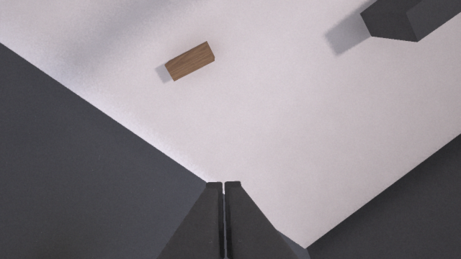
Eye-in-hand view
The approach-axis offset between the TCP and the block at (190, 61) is 0.254 m.
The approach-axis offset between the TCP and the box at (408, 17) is 0.192 m.
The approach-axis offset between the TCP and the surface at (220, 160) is 0.305 m.
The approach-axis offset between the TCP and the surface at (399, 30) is 0.216 m.
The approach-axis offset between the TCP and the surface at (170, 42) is 0.288 m.
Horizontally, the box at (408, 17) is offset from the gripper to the right.
